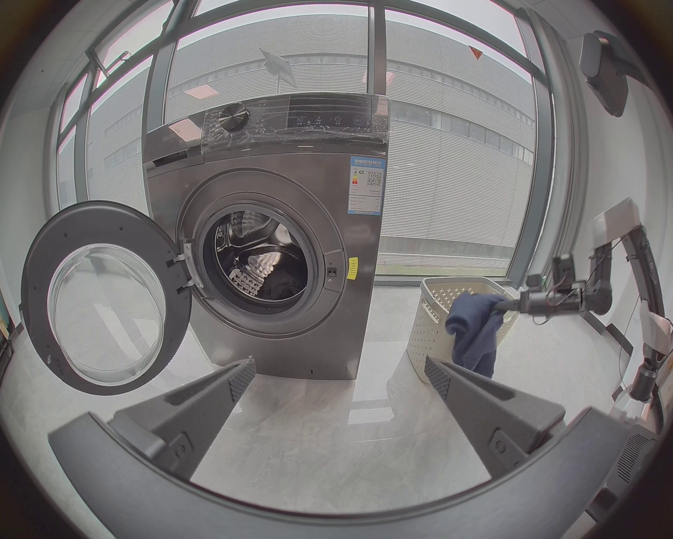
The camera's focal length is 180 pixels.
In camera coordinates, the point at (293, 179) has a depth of 13 inches.
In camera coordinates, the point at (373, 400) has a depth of 22 inches.
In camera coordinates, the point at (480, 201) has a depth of 42 inches.
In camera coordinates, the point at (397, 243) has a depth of 48 inches.
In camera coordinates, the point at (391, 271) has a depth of 52 inches.
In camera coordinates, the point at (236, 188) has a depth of 13 inches.
